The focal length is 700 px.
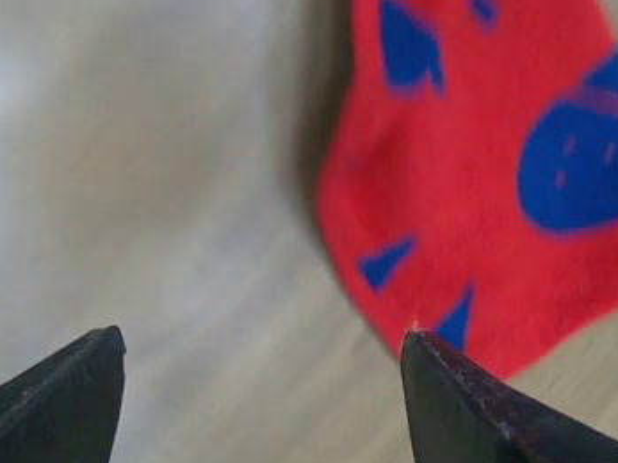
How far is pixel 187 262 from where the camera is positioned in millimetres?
244

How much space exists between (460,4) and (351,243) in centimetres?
9.2

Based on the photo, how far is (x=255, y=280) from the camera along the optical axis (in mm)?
254

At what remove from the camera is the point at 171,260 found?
0.242 meters

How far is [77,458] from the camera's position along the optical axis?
0.384 ft

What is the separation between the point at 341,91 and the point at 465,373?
0.154m

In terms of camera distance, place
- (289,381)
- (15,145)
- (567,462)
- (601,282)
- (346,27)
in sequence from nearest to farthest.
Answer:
(567,462), (15,145), (346,27), (289,381), (601,282)

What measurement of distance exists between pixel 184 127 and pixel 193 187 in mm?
21

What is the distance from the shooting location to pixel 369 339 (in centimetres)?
27.4

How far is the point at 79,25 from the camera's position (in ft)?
0.713

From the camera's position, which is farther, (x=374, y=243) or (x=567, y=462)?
(x=374, y=243)

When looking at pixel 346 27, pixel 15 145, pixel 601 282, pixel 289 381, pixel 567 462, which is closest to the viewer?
pixel 567 462

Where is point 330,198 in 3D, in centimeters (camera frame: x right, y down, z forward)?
(0.7, -1.2, 25.1)

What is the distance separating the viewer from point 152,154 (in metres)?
0.233

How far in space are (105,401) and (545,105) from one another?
0.202 m

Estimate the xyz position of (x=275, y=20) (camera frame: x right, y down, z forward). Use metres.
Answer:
(-0.011, -0.070, 0.236)

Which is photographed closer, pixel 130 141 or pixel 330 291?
pixel 130 141

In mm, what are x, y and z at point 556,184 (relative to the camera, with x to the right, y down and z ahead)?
(96, -18, 276)

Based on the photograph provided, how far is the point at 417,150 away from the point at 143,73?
0.099 m

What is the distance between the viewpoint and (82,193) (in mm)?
228

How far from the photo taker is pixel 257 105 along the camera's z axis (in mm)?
240

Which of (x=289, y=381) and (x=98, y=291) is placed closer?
(x=98, y=291)

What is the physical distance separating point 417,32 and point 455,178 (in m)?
0.055
